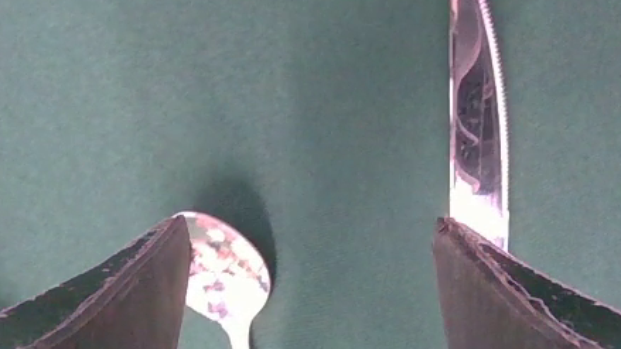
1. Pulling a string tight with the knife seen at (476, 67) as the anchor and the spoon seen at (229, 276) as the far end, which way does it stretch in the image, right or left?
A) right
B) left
B) left
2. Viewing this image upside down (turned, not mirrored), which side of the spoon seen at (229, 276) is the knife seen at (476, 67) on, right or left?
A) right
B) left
B) left
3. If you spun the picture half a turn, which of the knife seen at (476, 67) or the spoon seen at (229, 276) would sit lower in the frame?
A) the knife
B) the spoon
A) the knife
